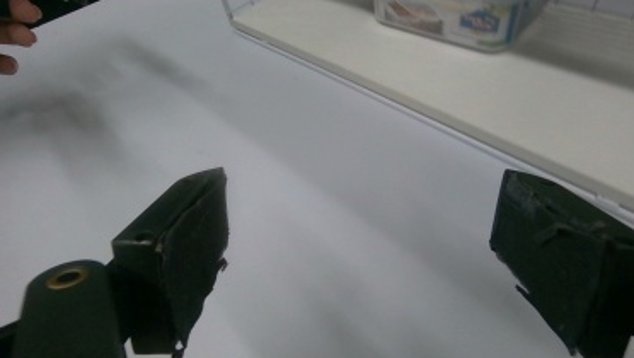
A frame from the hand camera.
Can you see whether the surface at (254, 41) or the surface at (571, 109) is farther from the camera? Tell me briefly.
I'd go with the surface at (254, 41).
Which is farther from the spot the photo was taken from, the surface at (363, 299) or the surface at (447, 67)? Tell me briefly.
The surface at (447, 67) sits farther back.
At what distance from the camera does the surface at (489, 295) appear? Answer in inches. Tell me briefly.
Around 6.6 inches.
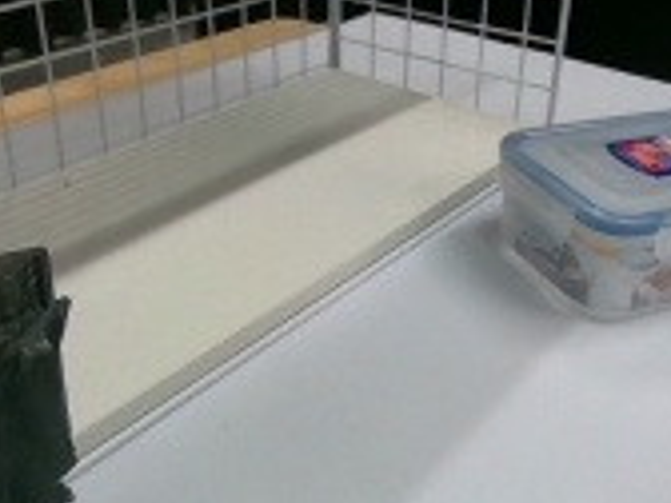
Can you see whether the surface at (329, 309) or the surface at (477, 165) is farther from the camera? Tell me briefly.
I'd go with the surface at (477, 165).
Which is farther from the spot the photo was taken from, the surface at (573, 469) or the surface at (425, 301)? Tell me briefly.
The surface at (425, 301) sits farther back.
At what distance from the camera does the surface at (453, 453) appear? Answer in inches. Tell me briefly.
Around 11.0 inches.
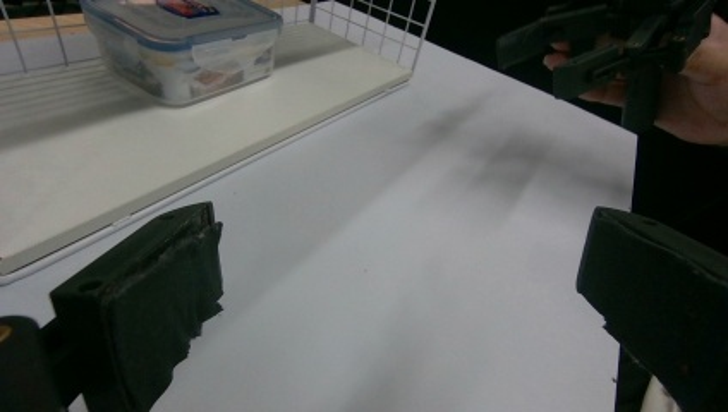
Can you see whether the surface at (414, 311) or the surface at (205, 88) is farther from the camera? Tell me briefly.
I'd go with the surface at (205, 88).
Which is farther from the spot the photo was taken from, the surface at (309, 356) or the surface at (606, 246)? Tell me briefly.
The surface at (309, 356) sits farther back.
At what distance from the camera does the surface at (303, 170) appear? Answer in inches. Tell me briefly.
Around 10.8 inches.
